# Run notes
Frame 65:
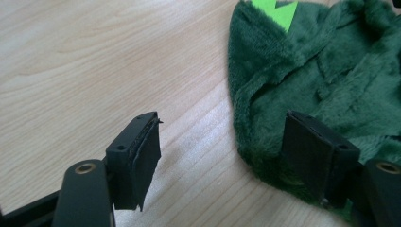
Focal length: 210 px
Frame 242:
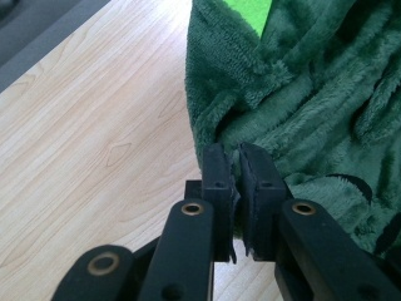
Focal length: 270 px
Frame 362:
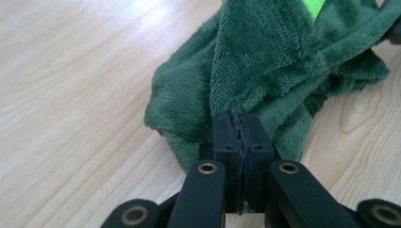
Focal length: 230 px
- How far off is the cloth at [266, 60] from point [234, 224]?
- 0.095 meters
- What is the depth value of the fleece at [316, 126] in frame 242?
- 0.108 meters
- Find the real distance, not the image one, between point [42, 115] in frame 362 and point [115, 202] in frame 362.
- 0.097 meters
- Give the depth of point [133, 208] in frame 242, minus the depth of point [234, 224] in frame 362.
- 0.106 meters
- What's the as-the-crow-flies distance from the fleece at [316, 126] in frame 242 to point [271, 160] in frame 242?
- 0.033 meters
